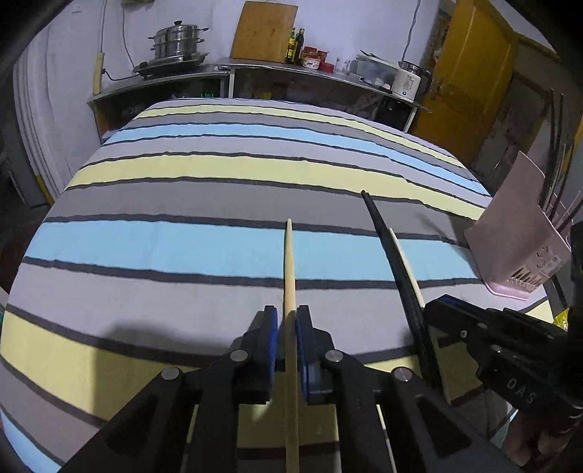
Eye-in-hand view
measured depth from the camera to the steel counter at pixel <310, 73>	30 inches
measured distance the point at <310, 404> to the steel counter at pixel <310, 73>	45 inches
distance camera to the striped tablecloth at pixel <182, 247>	6 inches
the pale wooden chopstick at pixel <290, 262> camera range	6 inches
